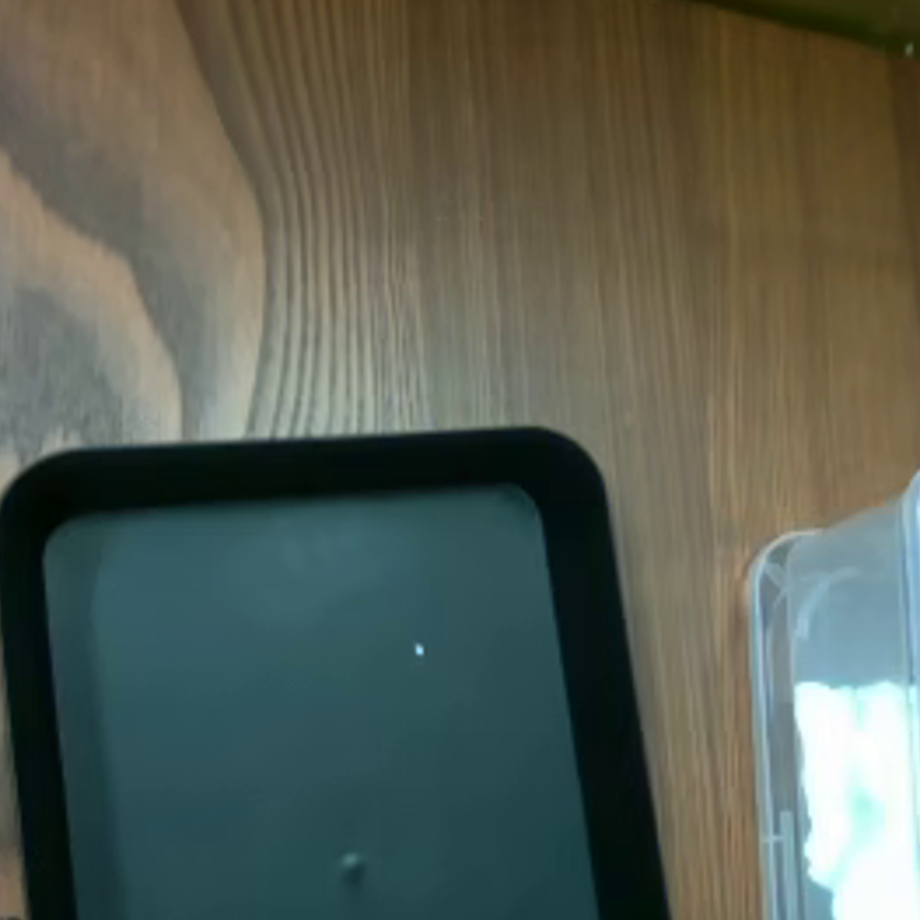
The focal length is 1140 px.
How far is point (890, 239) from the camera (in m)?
0.498
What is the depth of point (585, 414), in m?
0.429
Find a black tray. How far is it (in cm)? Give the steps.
Location: (337, 792)
Edges: (25, 864), (647, 800)
Size in the image = √((647 - 25)² + (864 - 800)²) = 625 px
True size ≈ 19.9 cm
Distance = focal length × true size / size in the image = 1140 × 19.9 / 625 = 36.3 cm
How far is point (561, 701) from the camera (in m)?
0.408
